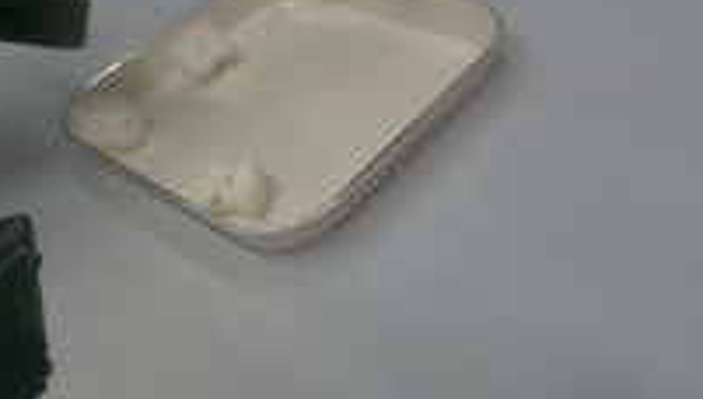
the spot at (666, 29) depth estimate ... 31.1 centimeters
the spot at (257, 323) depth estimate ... 24.6 centimeters
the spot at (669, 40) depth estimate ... 30.6 centimeters
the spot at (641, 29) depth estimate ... 31.3 centimeters
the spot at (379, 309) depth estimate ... 24.0 centimeters
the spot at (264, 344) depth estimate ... 23.9 centimeters
